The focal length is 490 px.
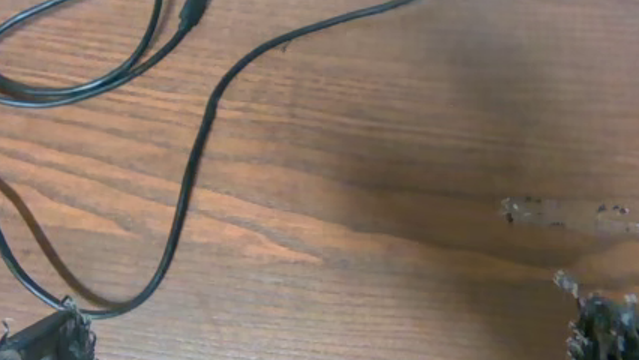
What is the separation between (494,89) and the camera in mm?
301

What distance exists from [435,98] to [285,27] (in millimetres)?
105

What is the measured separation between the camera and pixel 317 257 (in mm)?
268

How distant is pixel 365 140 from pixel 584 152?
0.13 meters

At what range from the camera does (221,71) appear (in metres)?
0.30

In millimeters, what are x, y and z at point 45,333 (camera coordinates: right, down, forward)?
(-47, 26, 83)

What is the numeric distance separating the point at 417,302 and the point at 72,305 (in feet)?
0.60

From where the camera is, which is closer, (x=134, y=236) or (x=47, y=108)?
(x=134, y=236)

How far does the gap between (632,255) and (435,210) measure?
11.2cm

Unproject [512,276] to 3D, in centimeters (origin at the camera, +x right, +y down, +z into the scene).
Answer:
(10.6, 5.3, 26.7)

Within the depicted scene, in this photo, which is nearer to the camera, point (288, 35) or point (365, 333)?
point (365, 333)

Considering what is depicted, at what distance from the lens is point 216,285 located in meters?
0.26

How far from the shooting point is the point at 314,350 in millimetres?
254

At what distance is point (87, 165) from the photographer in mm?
282

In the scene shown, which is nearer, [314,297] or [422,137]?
[314,297]

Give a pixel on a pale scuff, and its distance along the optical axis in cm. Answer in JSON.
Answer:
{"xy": [563, 215], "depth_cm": 27.7}

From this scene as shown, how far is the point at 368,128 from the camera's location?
0.957 feet

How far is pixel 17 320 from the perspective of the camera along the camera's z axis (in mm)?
255
